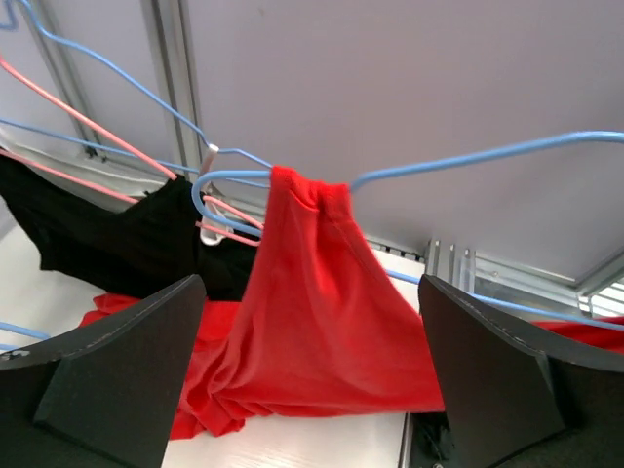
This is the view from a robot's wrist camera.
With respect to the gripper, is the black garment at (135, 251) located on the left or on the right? Left.
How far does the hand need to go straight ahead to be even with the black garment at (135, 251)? ~197 mm.
